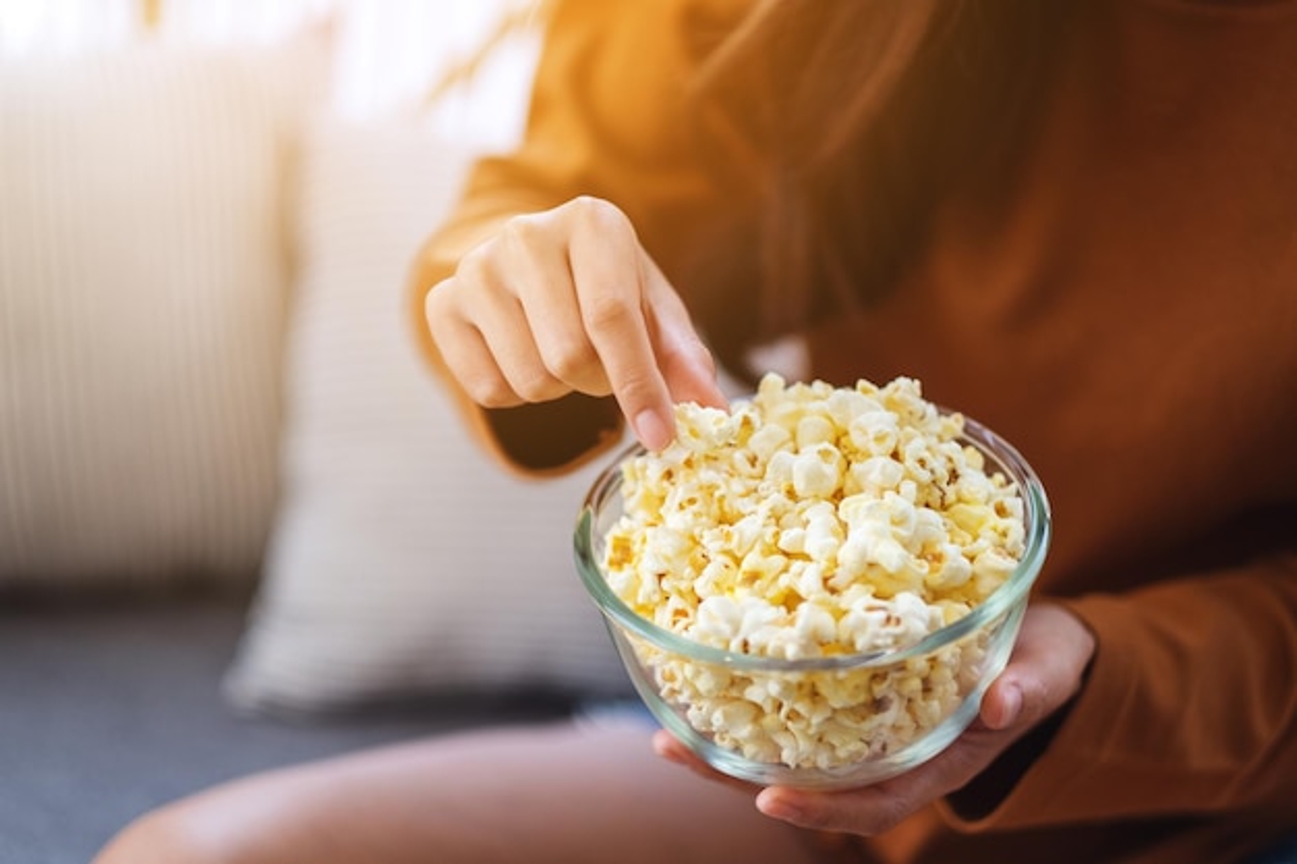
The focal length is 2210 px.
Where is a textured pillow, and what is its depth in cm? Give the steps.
Location: (400, 477)
Opposite edges: (338, 125), (434, 688)
Apparent size = √((434 − 338)² + (688 − 125)²) = 571 px
True size ≈ 34.1 cm
Distance = focal length × true size ÷ apparent size = 2210 × 34.1 ÷ 571 = 132.0 cm
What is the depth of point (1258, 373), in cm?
97.0
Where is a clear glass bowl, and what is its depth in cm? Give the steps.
Location: (836, 688)
Opposite edges: (632, 680), (1010, 647)
Apparent size = √((1010 − 632)² + (680 − 647)²) = 379 px
True size ≈ 13.8 cm
Distance = focal length × true size ÷ apparent size = 2210 × 13.8 ÷ 379 = 80.5 cm
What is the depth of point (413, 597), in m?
1.31
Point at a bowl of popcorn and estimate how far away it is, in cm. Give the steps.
Location: (815, 579)
Opposite edges: (599, 603), (1047, 545)
Apparent size = √((1047 − 599)² + (603 − 545)²) = 452 px
True size ≈ 16.5 cm
Distance = focal length × true size ÷ apparent size = 2210 × 16.5 ÷ 452 = 80.7 cm
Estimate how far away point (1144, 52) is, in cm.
97.1
